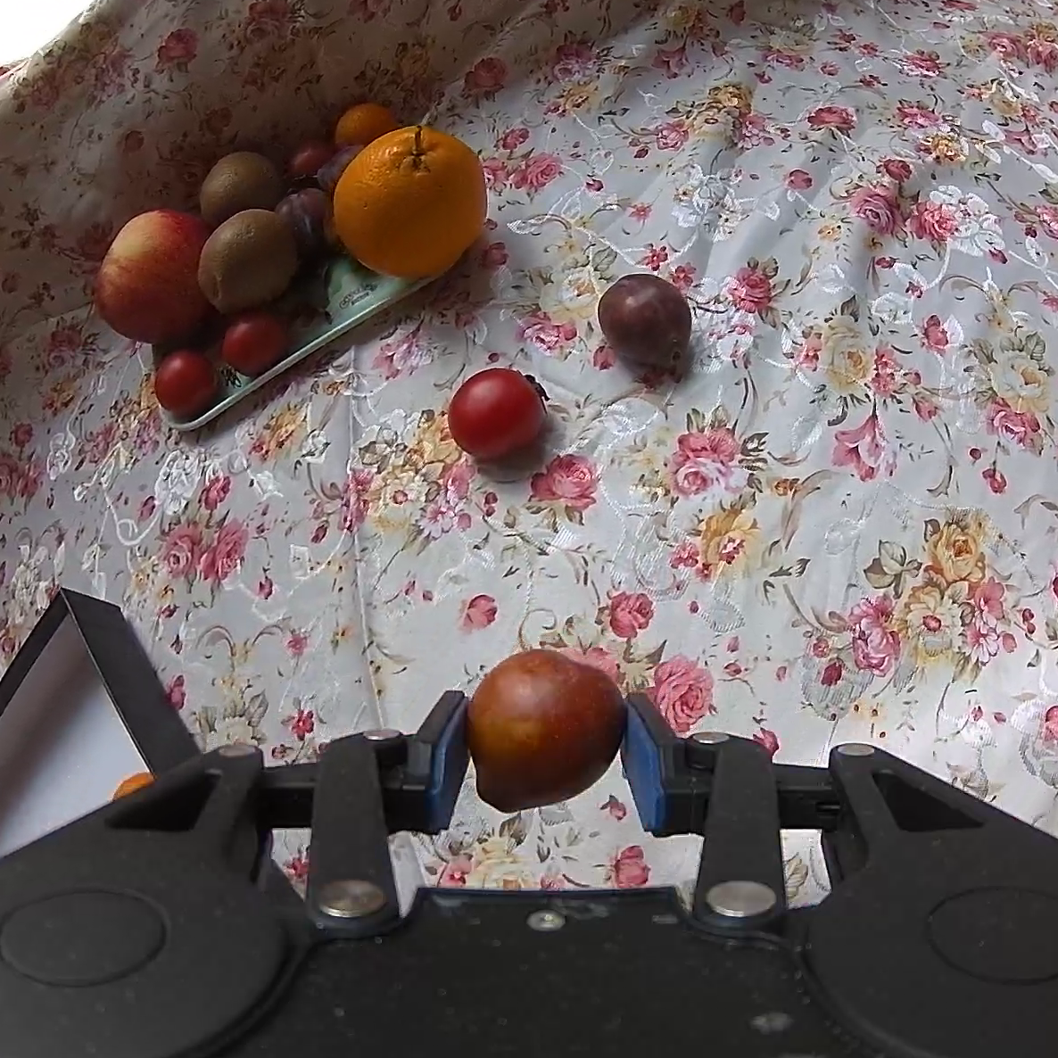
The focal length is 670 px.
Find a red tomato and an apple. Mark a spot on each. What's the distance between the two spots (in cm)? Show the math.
Red tomato: at (494, 412), depth ≈ 23.7 cm
Apple: at (147, 279), depth ≈ 25.9 cm
Difference in the image plane ≈ 19.2 cm
Depth difference = 25.9 - 23.7 = 2.2 cm
Total distance = sqrt(difference in the image plane^2 + depth difference^2) = sqrt(19.2^2 + 2.2^2) = 19.3 cm
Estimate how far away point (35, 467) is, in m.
0.33
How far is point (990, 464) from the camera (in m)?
0.21
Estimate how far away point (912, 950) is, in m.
0.04
